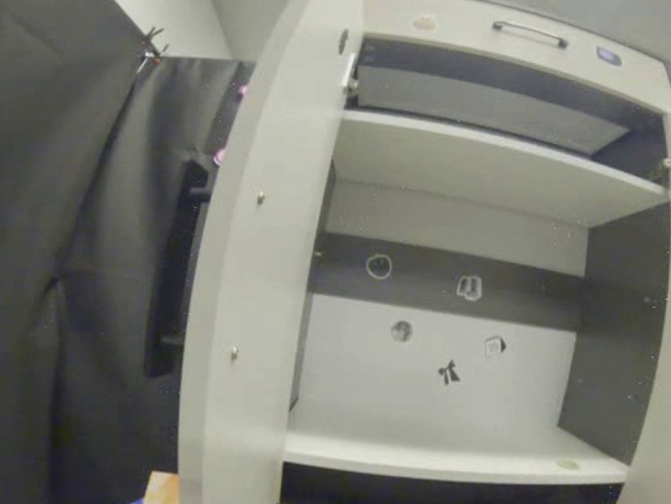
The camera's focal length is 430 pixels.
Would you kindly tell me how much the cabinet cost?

I'm sorry, but the cabinet's price can't be determined from this photo.

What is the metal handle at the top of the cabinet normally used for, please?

Pulling a drawer or door open.

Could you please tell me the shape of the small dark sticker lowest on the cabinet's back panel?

It is shaped like a ribbon bow.

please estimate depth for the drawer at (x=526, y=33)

60.2 cm

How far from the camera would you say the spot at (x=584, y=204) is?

65.8 cm

